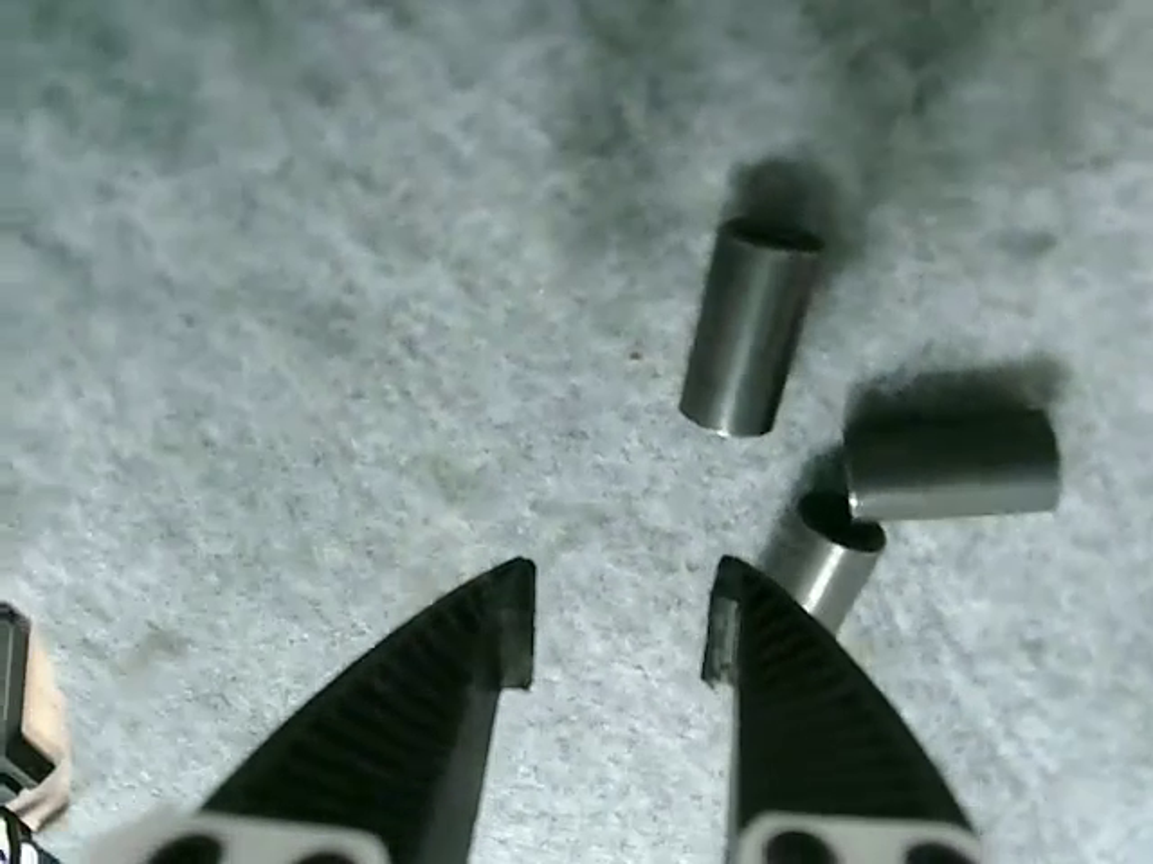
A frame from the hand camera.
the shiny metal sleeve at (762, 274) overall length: 0.034 m
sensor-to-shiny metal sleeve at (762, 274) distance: 0.128 m
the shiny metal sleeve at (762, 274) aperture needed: 0.016 m
